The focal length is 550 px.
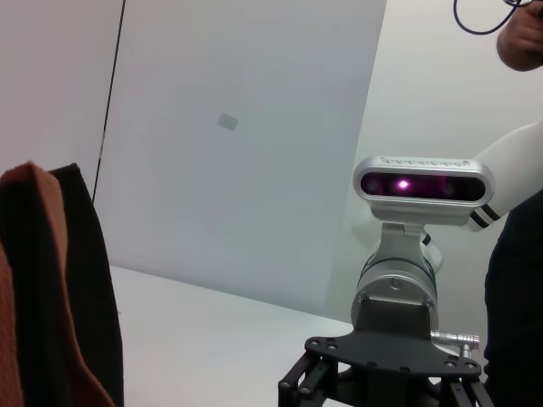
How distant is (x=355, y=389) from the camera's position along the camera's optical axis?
1.014 feet

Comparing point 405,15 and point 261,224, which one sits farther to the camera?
point 405,15

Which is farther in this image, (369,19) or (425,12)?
(425,12)

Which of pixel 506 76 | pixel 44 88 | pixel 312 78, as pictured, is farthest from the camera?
pixel 506 76

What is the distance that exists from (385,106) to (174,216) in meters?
1.072

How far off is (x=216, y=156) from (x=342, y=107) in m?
0.205

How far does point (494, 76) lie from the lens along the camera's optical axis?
1.725m

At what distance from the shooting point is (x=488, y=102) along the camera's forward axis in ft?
5.684

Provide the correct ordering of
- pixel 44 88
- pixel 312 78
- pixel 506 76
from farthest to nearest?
pixel 506 76
pixel 312 78
pixel 44 88

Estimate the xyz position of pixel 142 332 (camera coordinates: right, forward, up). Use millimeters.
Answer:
(-151, 650, -152)

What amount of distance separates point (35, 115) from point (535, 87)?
1.505 meters

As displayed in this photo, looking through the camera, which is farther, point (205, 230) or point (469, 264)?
point (469, 264)

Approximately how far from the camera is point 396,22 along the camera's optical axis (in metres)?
1.744

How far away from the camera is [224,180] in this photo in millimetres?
864

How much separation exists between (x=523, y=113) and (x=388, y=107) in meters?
0.399

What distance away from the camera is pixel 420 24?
1740 mm

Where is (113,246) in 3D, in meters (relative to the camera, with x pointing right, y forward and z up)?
(-0.258, 0.901, -0.070)

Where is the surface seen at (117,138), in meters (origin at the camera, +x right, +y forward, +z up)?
(-0.245, 0.884, 0.103)

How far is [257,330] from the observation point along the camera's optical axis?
0.732m

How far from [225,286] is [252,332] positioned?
0.560ft

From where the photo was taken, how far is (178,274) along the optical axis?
2.920ft

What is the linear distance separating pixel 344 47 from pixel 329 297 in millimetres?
377

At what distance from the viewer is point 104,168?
2.926ft
